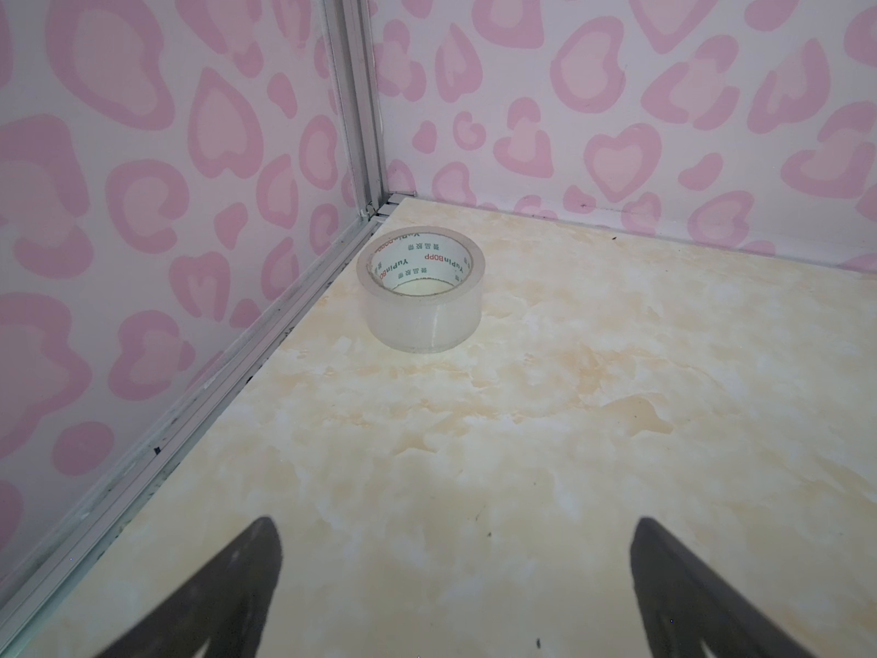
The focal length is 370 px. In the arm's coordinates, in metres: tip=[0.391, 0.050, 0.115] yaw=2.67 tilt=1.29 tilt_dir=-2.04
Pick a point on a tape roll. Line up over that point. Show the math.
Tape roll: pixel (422, 266)
Spot straight below the gripper: (444, 635)
Error right in the image ≈ -0.021 m
Error up in the image ≈ 0.246 m
Image right, in the arm's axes = (cos(yaw), sin(yaw)) = (cos(2.67), sin(2.67)) = (-0.891, 0.454)
Image up, in the arm's axes = (-sin(yaw), cos(yaw)) = (-0.454, -0.891)
Move = error right · image right + error up · image up = -0.021 · (-0.891, 0.454) + 0.246 · (-0.454, -0.891) = (-0.093, -0.229) m
Goal = tip + move = (0.391, 0.050) + (-0.093, -0.229) = (0.298, -0.179) m
Length of the move = √((-0.093)² + (-0.229)²) = 0.247 m
Lined up to begin with (within 0.02 m)? 0.247 ≥ 0.02, so no
